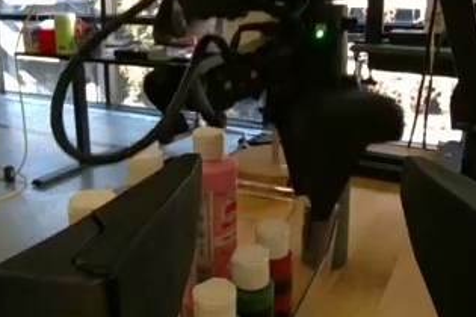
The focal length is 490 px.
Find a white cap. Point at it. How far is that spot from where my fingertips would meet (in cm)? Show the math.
Where the fingertips would meet: at (300, 176), depth: about 11.0 cm
White cap: at (215, 292), depth: about 30.3 cm
Forward = object depth - fingertip depth = 30.3 - 11.0 = 19.3 cm
Right of the fingertips: about -3.5 cm
Down from the fingertips: about 10.6 cm
Total distance = sqrt(forward^2 + right^2 + down^2) = sqrt(19.3^2 + (-3.5)^2 + 10.6^2) = 22.3 cm
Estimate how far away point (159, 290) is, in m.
0.077
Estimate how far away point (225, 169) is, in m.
0.412
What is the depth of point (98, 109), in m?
4.180
